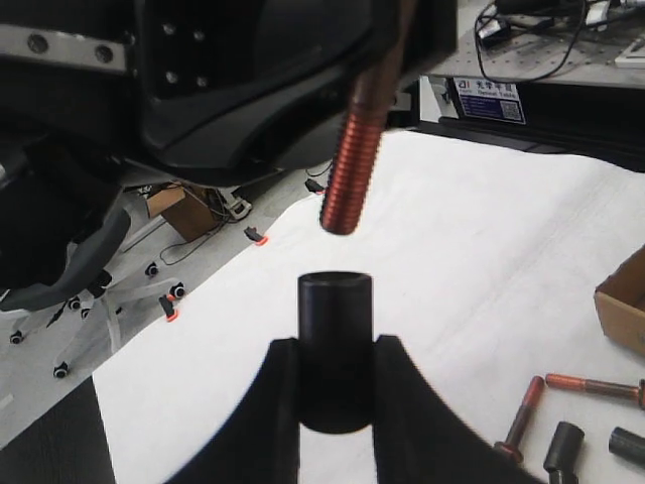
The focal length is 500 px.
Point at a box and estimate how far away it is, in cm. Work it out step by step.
Position in the image: (186, 212)
Endpoints: (167, 190), (196, 238)
Span in pixels = sqrt((196 - 167)^2 + (238 - 190)^2) = 56 px
True span ≈ 28.8 cm
Distance = focal length * true span / span in pixels = 500 * 28.8 / 56 = 257.1 cm
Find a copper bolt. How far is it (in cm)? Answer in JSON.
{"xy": [375, 88], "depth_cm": 9.5}
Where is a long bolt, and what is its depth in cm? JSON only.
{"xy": [534, 392], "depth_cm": 35.9}
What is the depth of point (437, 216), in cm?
57.7
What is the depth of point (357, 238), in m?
0.62
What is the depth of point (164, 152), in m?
0.12
